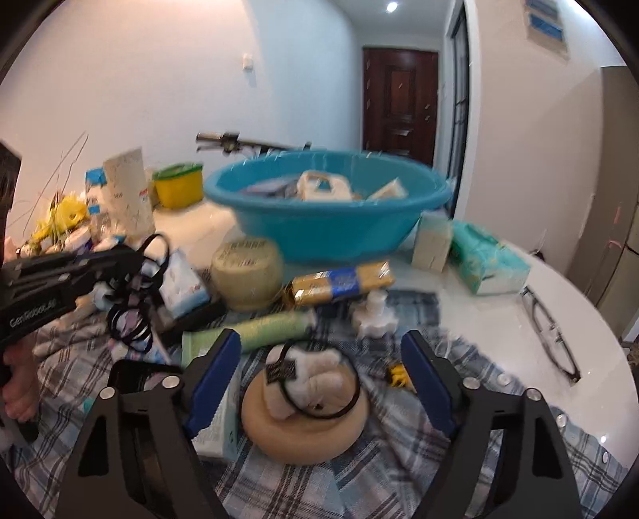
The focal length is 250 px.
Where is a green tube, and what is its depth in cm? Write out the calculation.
Pixel: (271, 329)
Edge pixels: (244, 320), (251, 351)
Apparent size = √((251 − 244)² + (351 − 320)²) = 32 px
Physical size ≈ 2.5 cm
Distance = focal length × physical size / apparent size = 250 × 2.5 / 32 = 19.5 cm
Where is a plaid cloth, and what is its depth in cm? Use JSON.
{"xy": [399, 439], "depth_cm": 12.0}
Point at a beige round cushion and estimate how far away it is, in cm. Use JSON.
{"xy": [303, 435], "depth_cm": 11.8}
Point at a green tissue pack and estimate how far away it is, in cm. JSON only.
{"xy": [491, 260], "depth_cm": 22.7}
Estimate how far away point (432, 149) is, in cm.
327.6
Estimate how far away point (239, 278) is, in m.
0.20
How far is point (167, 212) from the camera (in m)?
0.48
